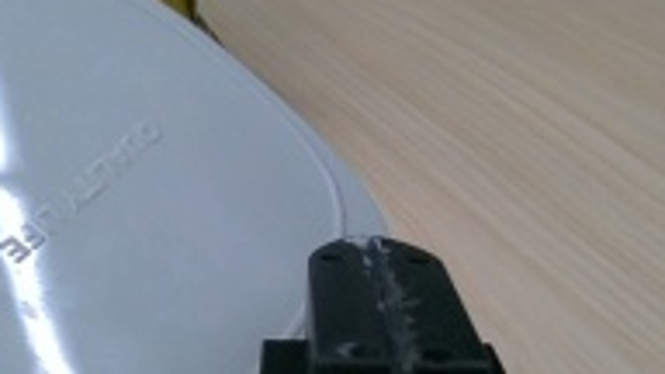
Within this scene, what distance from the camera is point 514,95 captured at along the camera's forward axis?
35.6 cm

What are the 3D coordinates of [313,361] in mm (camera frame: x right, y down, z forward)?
(-2, 18, 77)

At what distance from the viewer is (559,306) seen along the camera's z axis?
0.856 ft

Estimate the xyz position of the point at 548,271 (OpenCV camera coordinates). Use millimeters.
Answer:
(77, 31, 273)

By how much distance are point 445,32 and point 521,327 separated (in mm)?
193

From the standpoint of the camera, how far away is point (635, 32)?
1.294 ft

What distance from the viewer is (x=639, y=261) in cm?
27.6

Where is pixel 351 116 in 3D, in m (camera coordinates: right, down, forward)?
(0.008, -0.032, 0.347)

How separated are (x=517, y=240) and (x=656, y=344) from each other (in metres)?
0.061

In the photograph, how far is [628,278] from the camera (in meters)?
0.270

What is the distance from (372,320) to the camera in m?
0.086

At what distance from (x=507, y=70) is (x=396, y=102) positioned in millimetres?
59

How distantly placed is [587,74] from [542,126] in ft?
0.162

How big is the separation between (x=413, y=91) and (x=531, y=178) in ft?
0.254

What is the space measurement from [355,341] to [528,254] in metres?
0.211

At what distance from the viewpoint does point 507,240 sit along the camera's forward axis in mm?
285

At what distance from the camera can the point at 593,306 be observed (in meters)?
0.261

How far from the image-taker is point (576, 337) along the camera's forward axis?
251 mm
